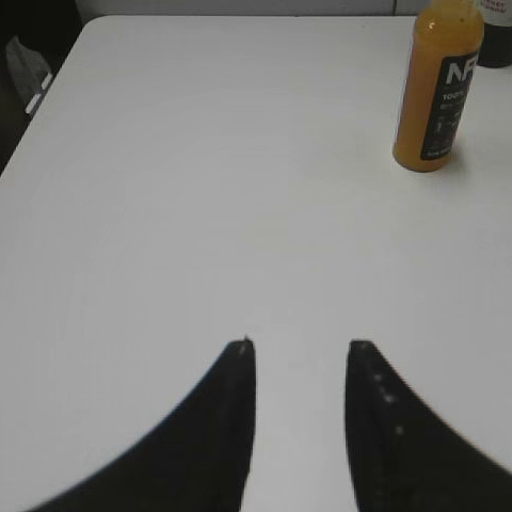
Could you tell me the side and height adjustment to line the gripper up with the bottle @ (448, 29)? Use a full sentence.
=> In the plane perpendicular to the gripper's axis, the tool must move to align with the bottle @ (448, 29) by 0.096 metres right and 0.081 metres up.
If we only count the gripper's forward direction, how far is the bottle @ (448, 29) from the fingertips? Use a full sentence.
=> To be level with the bottle @ (448, 29), the gripper must still advance 0.260 metres.
